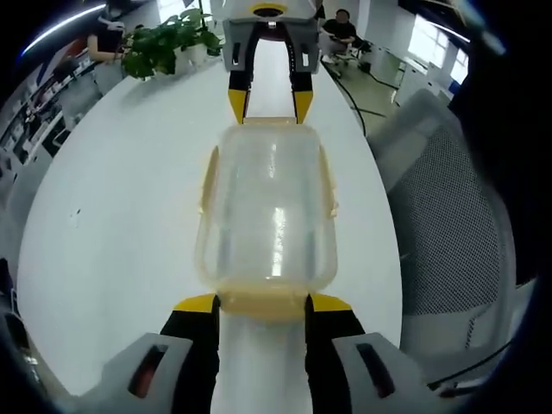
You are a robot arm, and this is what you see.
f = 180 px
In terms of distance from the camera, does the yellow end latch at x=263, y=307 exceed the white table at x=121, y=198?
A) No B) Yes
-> A)
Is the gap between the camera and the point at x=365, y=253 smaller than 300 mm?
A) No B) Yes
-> B)
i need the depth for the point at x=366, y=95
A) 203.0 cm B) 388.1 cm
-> A)
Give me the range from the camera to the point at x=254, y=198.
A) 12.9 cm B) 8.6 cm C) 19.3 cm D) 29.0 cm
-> C)
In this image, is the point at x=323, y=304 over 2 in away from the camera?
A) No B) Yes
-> B)
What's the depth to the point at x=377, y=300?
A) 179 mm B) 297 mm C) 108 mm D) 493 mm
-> A)
